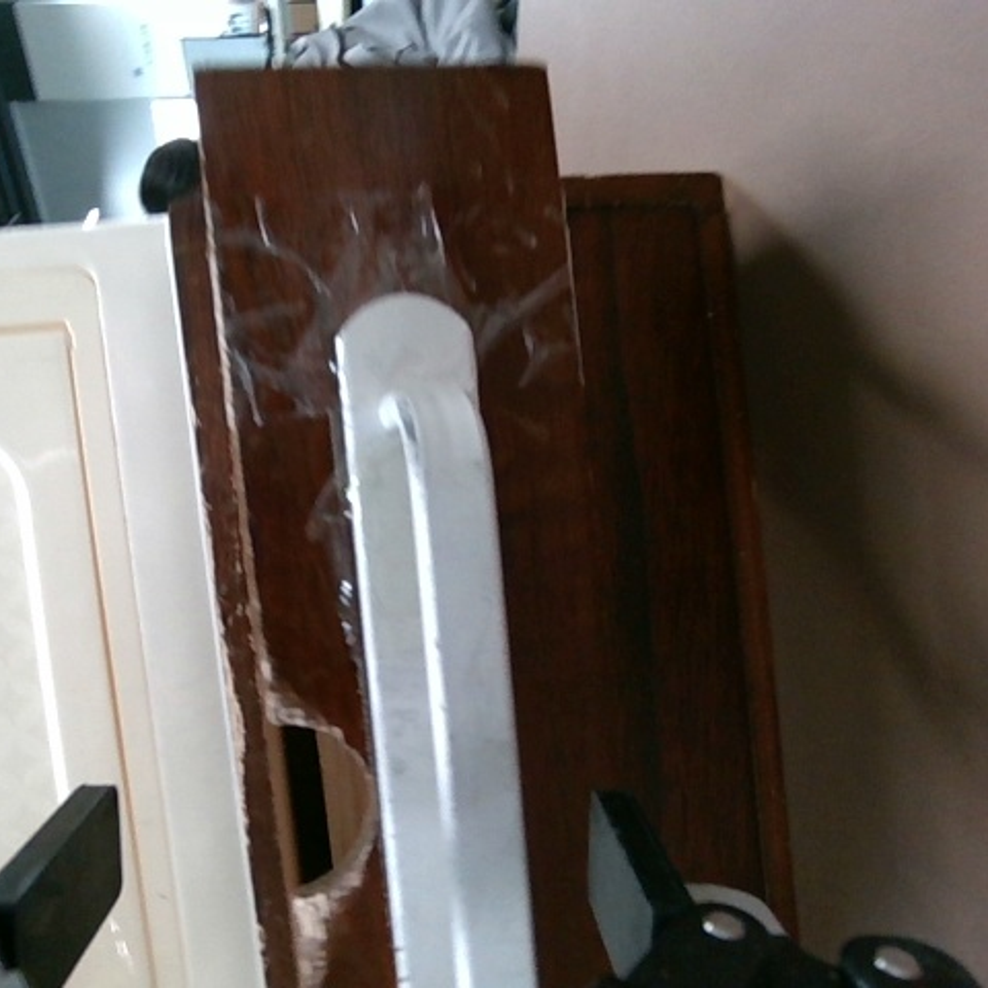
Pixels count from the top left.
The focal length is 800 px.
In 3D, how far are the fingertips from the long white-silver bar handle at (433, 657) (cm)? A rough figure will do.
4 centimeters
